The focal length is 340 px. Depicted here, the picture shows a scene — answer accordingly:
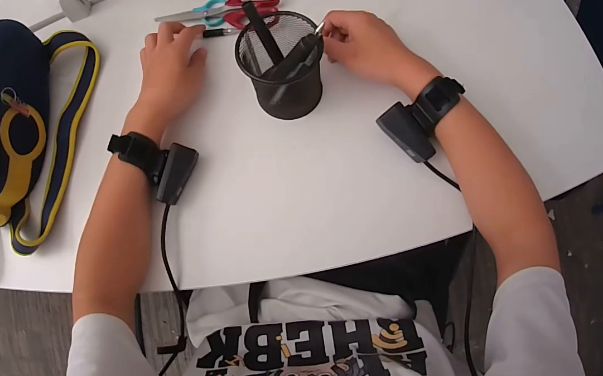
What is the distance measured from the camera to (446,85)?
0.324 metres

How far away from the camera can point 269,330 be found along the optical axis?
372 mm

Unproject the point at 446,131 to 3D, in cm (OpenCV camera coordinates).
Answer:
(15.7, -5.5, 34.2)

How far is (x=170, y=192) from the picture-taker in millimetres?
360

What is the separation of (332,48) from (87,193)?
1.208 feet

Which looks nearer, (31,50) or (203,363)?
(203,363)

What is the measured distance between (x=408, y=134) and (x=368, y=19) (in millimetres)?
134

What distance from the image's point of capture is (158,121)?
1.123 feet

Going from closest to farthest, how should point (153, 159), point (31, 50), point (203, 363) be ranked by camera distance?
point (203, 363) → point (153, 159) → point (31, 50)

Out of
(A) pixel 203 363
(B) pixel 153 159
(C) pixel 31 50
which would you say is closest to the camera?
(A) pixel 203 363

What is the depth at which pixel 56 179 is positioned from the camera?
390 mm

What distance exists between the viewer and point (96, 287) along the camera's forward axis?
0.293 m

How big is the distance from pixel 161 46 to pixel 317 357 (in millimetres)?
404

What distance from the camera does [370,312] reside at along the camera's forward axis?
379 millimetres

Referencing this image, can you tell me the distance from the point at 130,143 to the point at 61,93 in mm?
230

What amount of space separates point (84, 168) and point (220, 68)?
23.4 cm

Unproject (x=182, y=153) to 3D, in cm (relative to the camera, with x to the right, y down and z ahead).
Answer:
(-13.1, -3.6, 36.2)

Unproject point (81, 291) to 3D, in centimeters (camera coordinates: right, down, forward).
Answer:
(-22.0, 11.8, 29.1)

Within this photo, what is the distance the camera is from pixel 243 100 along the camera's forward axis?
405 mm

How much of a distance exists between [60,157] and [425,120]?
47.3 centimetres

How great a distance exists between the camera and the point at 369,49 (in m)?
0.346

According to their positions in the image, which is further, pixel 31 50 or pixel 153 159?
pixel 31 50
